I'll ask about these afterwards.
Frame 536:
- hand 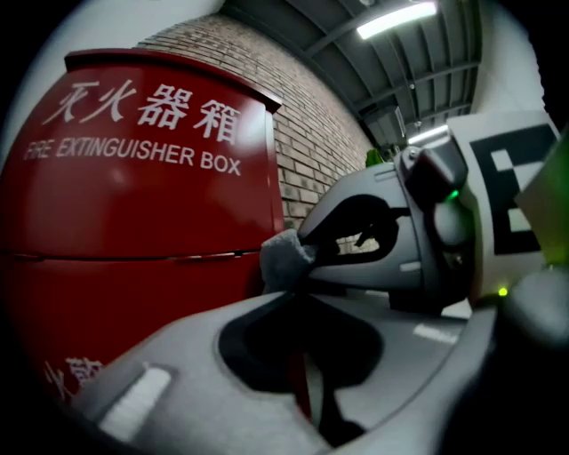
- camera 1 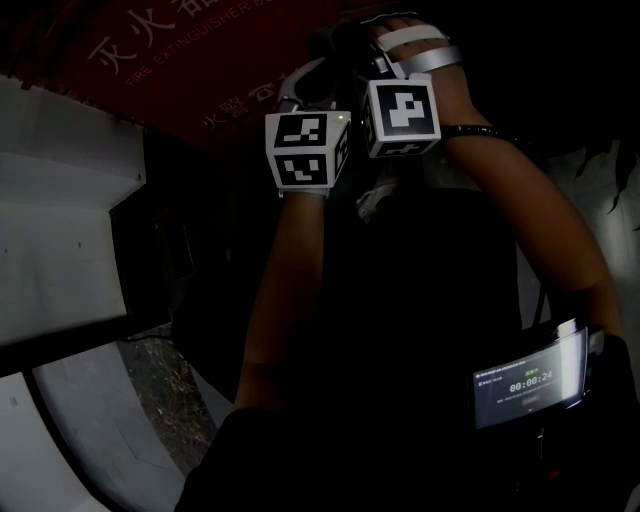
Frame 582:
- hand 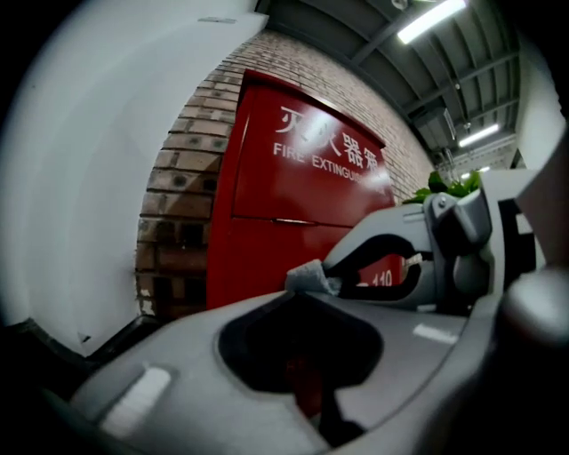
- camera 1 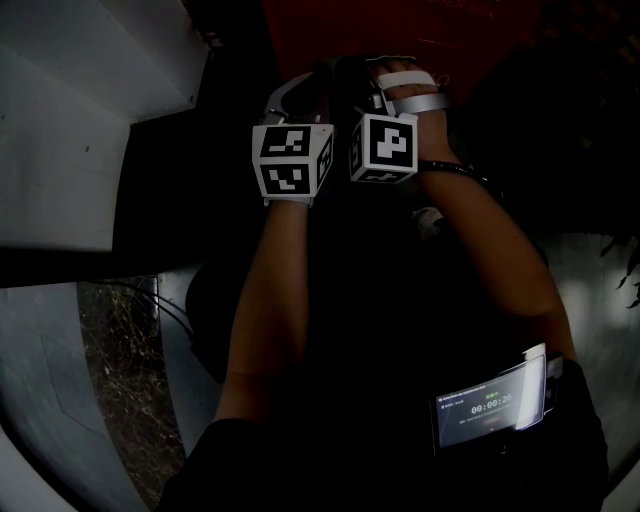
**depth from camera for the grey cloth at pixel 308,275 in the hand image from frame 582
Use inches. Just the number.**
4.0

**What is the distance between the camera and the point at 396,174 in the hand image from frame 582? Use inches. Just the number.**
30.2

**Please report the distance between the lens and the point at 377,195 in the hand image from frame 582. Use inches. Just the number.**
8.7

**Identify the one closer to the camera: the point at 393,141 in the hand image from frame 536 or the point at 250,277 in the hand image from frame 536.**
point at 250,277 in the hand image from frame 536

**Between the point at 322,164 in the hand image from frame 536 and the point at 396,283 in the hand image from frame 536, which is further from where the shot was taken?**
point at 322,164 in the hand image from frame 536

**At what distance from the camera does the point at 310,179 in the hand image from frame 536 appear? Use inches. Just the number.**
22.0

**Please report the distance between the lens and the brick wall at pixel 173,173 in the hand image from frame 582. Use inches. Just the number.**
10.0

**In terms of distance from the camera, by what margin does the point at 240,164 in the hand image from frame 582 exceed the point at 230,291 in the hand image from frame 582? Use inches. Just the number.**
0.8

